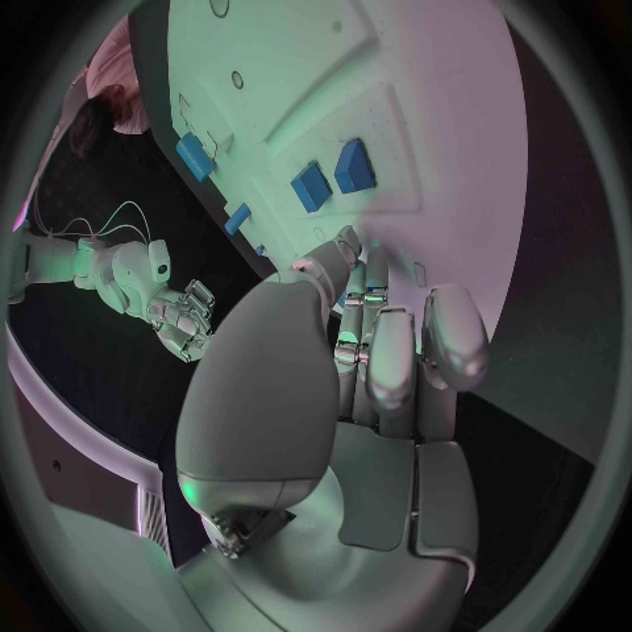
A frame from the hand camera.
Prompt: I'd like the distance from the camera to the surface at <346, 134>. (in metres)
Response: Around 0.073 m

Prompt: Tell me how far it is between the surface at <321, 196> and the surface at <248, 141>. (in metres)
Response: Around 0.098 m

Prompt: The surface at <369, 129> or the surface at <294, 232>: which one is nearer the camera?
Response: The surface at <369, 129>

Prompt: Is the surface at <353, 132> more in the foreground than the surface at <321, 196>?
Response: Yes

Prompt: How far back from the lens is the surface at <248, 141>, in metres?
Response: Around 0.130 m

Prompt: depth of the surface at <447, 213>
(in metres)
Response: Around 0.073 m

